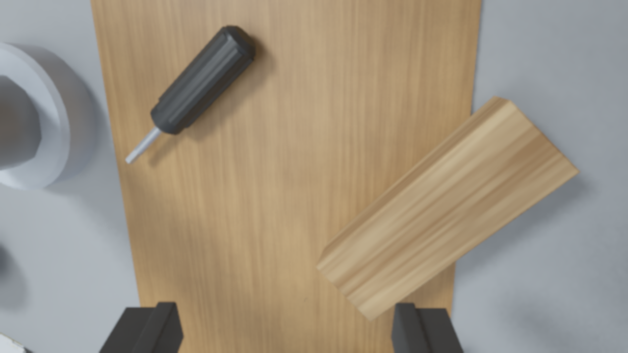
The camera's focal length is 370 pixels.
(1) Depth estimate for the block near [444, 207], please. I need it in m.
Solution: about 0.161 m
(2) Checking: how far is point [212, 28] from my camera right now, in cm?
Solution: about 19.7 cm
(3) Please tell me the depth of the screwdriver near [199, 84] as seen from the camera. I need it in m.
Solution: about 0.186 m
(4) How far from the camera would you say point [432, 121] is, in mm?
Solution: about 183 mm
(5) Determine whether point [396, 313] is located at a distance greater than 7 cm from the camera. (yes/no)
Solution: yes
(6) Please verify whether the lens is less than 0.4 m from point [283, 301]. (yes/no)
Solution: yes
